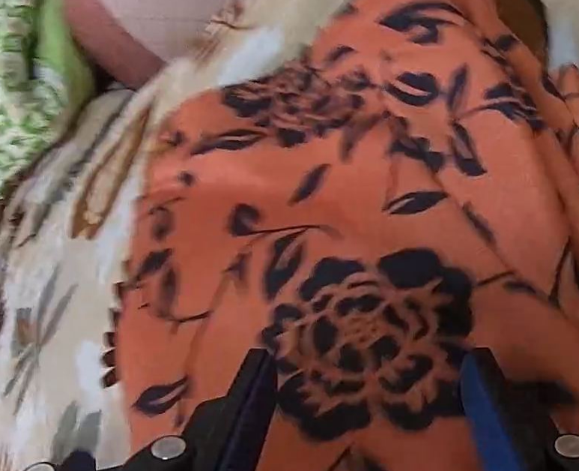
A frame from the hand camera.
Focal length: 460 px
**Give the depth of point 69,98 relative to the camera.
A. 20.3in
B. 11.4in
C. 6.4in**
A

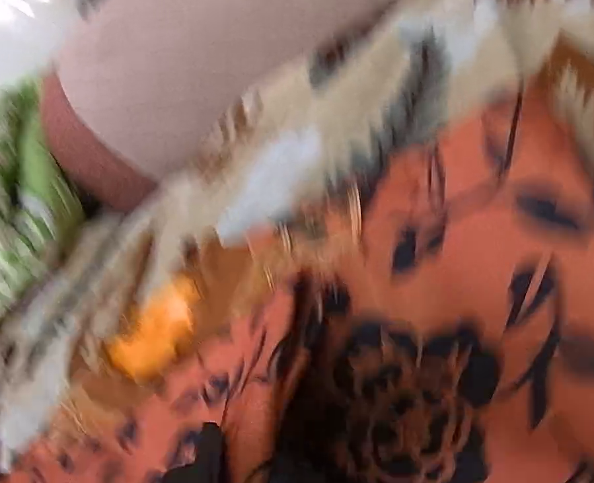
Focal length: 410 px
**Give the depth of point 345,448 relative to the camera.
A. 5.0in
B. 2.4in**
A

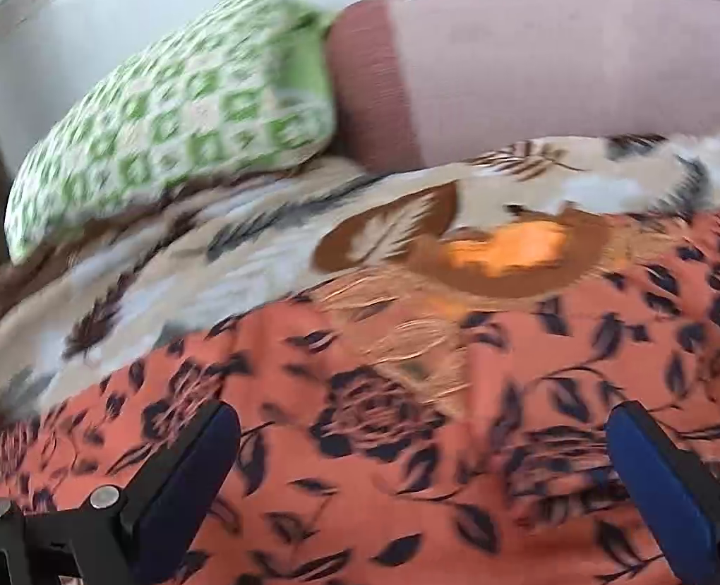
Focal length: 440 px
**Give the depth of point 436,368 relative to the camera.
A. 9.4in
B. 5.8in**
A

